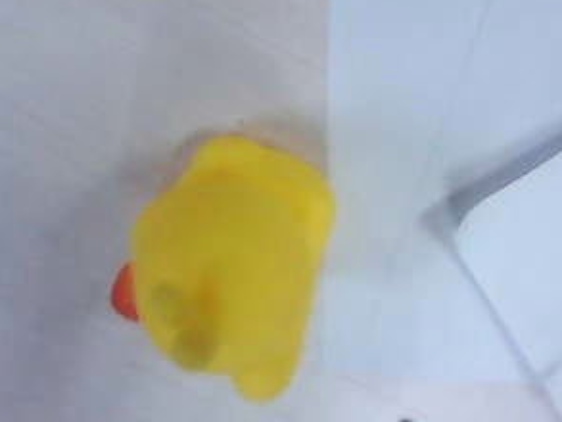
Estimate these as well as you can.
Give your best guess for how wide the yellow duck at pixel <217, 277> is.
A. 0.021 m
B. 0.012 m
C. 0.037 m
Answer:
C
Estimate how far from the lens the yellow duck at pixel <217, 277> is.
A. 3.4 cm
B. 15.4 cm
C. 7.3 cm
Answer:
B
